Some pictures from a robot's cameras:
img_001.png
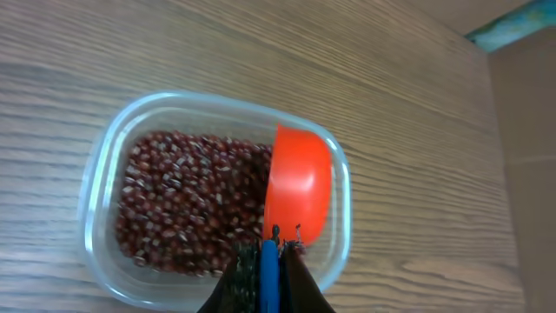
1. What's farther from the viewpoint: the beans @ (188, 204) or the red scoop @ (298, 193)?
beans
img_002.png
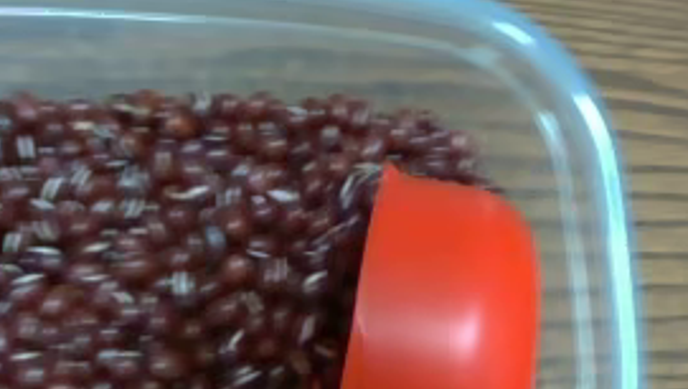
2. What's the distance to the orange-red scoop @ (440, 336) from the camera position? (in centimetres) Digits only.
11.8
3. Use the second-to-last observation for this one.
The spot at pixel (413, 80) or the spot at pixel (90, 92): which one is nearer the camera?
spot at pixel (90, 92)
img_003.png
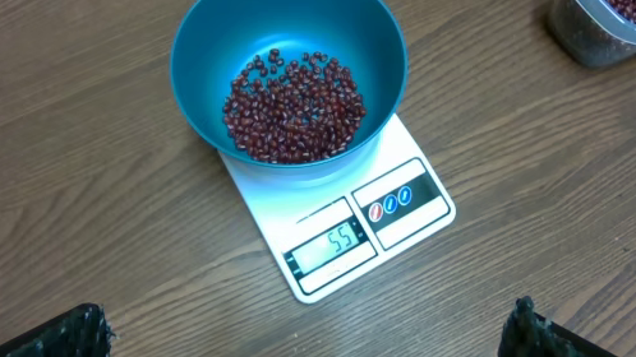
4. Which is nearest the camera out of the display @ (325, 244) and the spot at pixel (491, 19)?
display @ (325, 244)
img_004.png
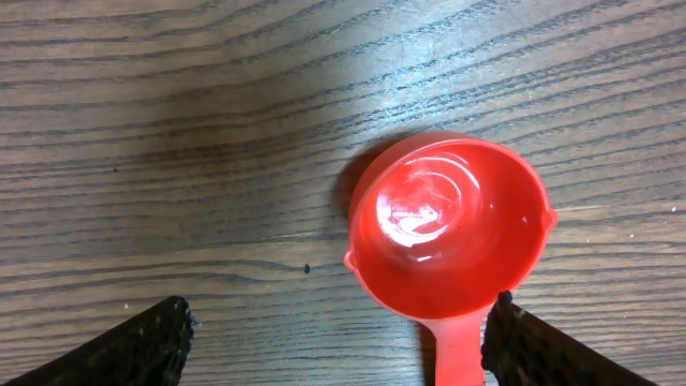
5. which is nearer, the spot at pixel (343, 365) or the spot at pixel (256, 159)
spot at pixel (256, 159)
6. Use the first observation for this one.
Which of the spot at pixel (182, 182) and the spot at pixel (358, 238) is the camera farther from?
spot at pixel (358, 238)
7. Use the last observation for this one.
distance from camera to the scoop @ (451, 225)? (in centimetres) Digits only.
13.6
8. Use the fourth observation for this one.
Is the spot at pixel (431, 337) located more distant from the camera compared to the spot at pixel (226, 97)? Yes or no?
Yes.
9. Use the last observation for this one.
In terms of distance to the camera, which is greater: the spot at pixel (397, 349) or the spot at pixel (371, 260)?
spot at pixel (397, 349)
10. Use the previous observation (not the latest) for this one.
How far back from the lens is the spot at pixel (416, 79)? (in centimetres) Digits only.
40.8
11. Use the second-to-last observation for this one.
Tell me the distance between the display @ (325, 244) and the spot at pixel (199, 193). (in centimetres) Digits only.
12.1
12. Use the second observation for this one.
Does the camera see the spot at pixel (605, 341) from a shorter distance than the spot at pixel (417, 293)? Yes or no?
No.
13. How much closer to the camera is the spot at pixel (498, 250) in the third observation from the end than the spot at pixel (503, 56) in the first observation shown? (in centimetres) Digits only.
37.2
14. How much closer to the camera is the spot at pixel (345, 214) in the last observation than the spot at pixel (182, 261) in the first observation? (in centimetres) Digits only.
2.6
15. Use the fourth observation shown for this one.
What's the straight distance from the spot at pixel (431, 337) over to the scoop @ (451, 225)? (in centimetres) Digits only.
5.3
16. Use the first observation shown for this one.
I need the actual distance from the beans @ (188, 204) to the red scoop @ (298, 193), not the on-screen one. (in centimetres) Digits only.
8.8
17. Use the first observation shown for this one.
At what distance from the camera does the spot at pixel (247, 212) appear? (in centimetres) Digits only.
18.7
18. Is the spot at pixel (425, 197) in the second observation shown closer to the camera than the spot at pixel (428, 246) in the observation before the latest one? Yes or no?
Yes.
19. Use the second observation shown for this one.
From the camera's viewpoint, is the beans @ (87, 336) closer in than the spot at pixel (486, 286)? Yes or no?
No.
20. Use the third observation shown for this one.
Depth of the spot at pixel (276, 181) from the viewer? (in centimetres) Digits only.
34.2
